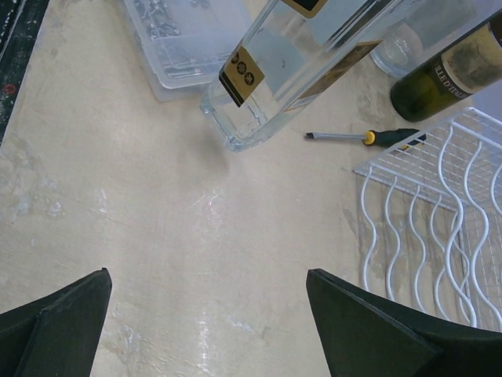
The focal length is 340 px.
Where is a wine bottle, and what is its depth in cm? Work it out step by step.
Position in the image: (497, 47)
Edges: (458, 40), (487, 85)
Span in pixels = sqrt((487 - 458)^2 + (85 - 40)^2) = 54 px
True span ≈ 6.8 cm
Distance = focal length * true span / span in pixels = 340 * 6.8 / 54 = 42.8 cm
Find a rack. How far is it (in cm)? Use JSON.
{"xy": [451, 217], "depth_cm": 48.4}
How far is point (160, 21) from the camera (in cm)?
37.9
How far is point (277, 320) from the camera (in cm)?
33.0
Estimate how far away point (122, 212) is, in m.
0.305
